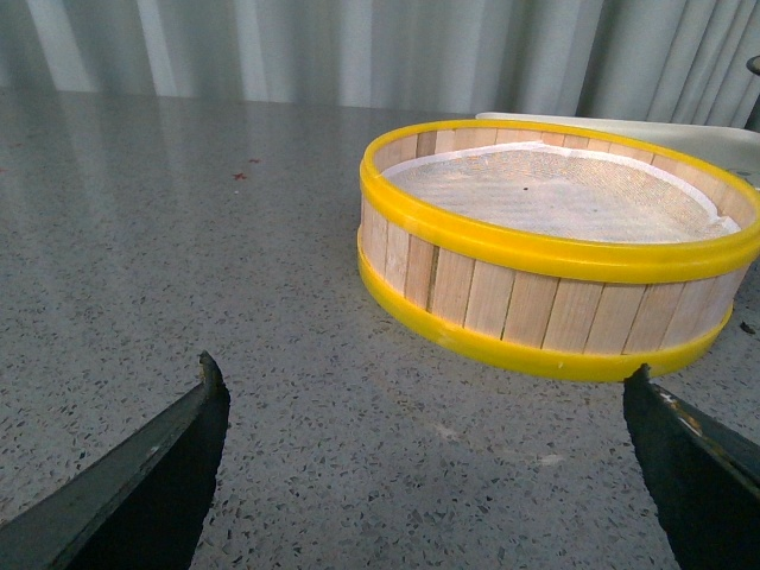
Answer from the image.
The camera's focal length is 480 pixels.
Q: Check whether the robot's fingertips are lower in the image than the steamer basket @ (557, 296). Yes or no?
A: Yes
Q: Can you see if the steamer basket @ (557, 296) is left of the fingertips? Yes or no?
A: No
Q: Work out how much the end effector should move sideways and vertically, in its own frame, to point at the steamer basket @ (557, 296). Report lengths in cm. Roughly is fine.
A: 6 centimeters to the right; 3 centimeters down
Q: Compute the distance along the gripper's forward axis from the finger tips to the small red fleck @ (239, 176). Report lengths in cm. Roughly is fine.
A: 35 centimeters
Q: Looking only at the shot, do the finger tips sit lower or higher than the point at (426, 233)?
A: Lower
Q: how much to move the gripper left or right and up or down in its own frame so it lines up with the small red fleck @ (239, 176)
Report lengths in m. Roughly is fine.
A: 0.14 meters to the left; 0.05 meters down
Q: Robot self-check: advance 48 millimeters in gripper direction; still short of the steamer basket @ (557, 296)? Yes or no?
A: Yes
